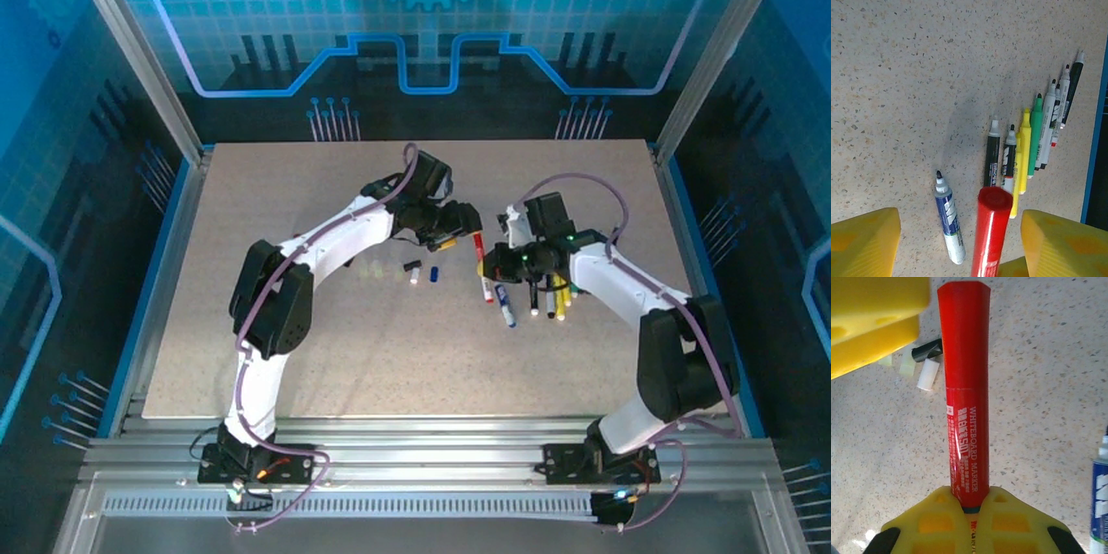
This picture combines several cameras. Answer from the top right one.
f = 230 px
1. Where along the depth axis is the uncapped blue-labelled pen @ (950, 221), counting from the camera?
235 millimeters
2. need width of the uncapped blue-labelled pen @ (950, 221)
18 millimeters
